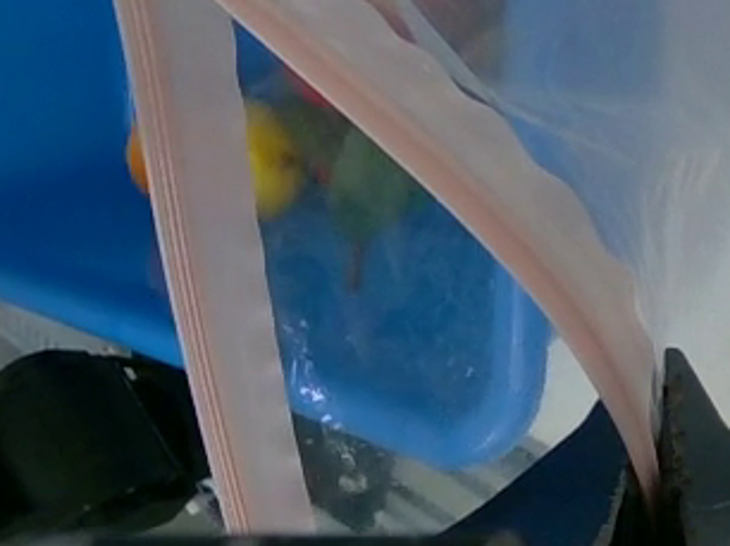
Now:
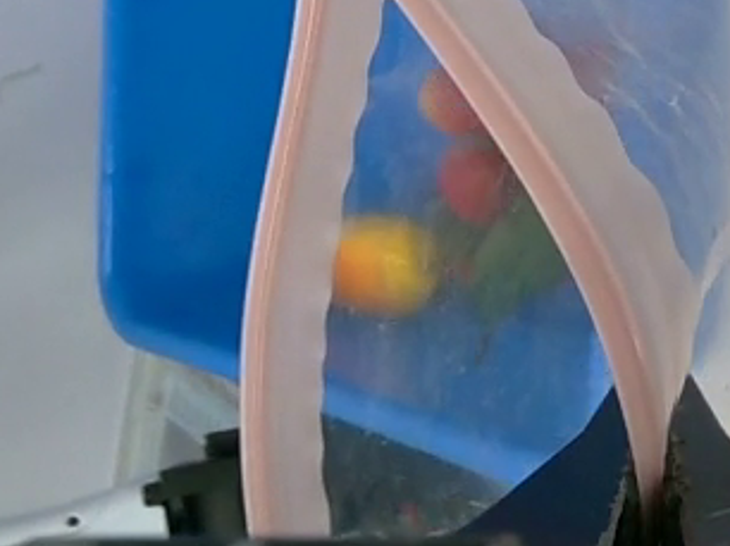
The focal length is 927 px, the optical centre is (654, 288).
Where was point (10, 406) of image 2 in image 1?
out of view
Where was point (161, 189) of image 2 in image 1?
out of view
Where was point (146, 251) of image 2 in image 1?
out of view
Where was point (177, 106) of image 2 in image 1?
out of view
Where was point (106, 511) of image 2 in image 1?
out of view
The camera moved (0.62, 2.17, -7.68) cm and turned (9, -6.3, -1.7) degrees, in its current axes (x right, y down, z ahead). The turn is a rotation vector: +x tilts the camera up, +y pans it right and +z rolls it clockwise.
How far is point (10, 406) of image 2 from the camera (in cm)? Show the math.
Match in image 1: out of view, so can't triangulate
Depth by eye ≈ 68.6 cm
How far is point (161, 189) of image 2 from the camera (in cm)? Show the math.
Match in image 1: out of view, so can't triangulate
Depth by eye ≈ 55.9 cm
